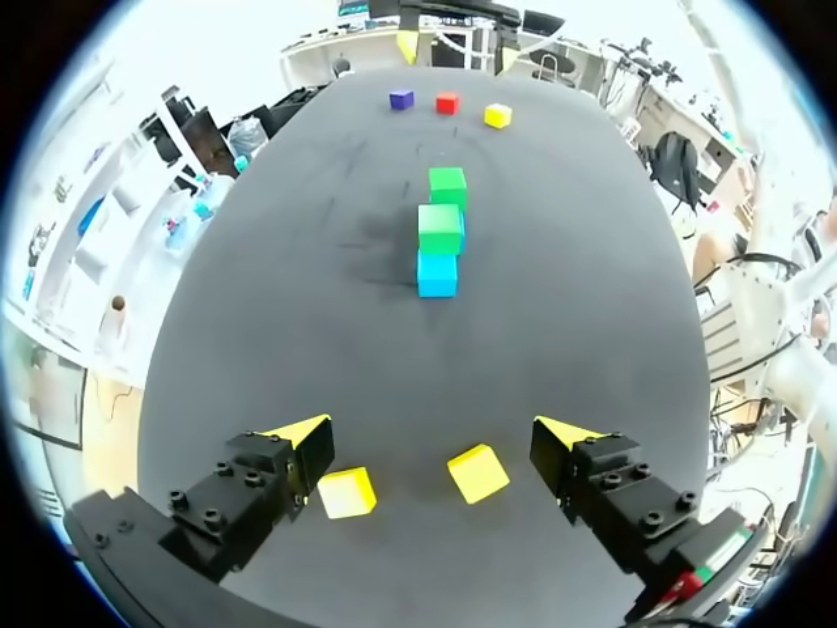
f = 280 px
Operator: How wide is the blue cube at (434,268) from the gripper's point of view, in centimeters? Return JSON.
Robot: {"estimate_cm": 3.0}
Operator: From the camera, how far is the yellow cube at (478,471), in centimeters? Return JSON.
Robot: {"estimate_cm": 15.4}
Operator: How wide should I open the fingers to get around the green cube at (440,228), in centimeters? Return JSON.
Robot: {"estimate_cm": 3.0}
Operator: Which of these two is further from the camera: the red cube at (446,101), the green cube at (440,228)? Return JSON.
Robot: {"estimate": "red cube"}
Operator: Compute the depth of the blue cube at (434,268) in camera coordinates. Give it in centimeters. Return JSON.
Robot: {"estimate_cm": 21.0}
